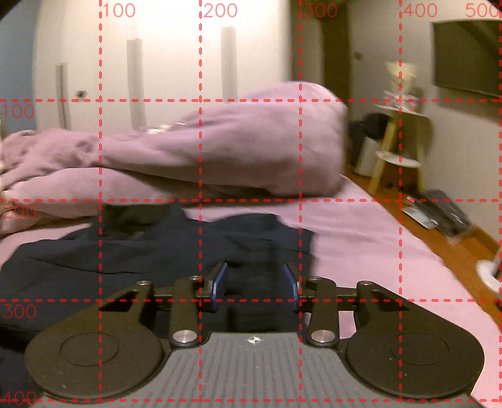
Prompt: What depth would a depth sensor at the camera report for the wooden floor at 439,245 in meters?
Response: About 1.09m.

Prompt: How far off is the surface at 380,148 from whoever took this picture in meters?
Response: About 1.77m.

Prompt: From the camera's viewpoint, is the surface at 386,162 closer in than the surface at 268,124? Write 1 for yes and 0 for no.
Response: 0

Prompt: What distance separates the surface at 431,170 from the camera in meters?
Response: About 1.48m.

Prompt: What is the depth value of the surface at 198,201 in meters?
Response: About 0.50m.

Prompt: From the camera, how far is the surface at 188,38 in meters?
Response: About 1.46m.

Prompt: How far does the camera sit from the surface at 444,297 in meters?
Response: About 0.23m.

